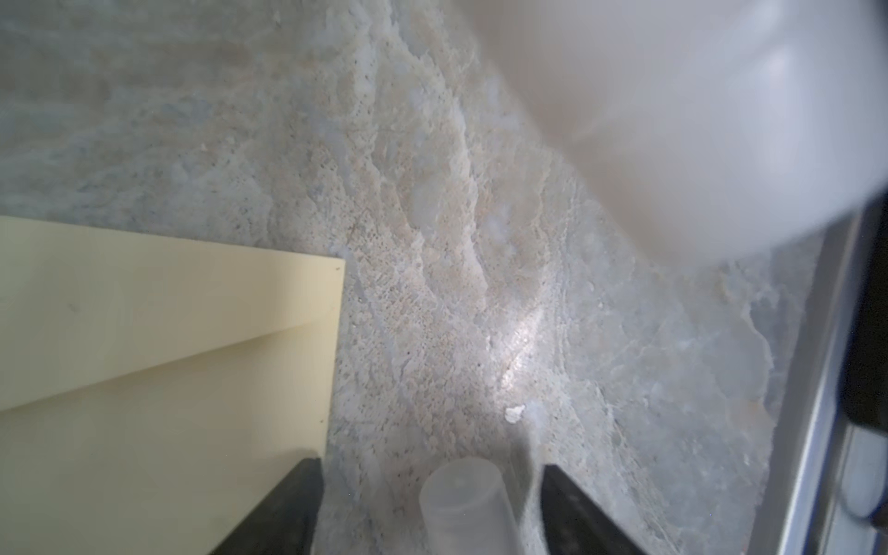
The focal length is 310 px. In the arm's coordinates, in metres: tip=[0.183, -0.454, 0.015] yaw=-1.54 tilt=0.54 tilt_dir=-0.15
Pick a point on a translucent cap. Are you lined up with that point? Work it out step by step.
Translucent cap: pixel (461, 500)
Spot straight below the gripper: (423, 460)
Error right in the image ~ 0.012 m
Error up in the image ~ -0.009 m
Image right, in the arm's axes = (cos(yaw), sin(yaw)) = (cos(-1.54), sin(-1.54)) = (0.031, -1.000)
Image up, in the arm's axes = (-sin(yaw), cos(yaw)) = (1.000, 0.031)
Move = error right * image right + error up * image up = 0.012 * (0.031, -1.000) + (-0.009) * (1.000, 0.031) = (-0.009, -0.012) m
Target = tip + move = (0.183, -0.454) + (-0.009, -0.012) = (0.174, -0.466) m
Distance to move = sqrt((-0.009)**2 + (-0.012)**2) = 0.015 m
Lined up (within 0.02 m)? 0.015 < 0.02, so yes
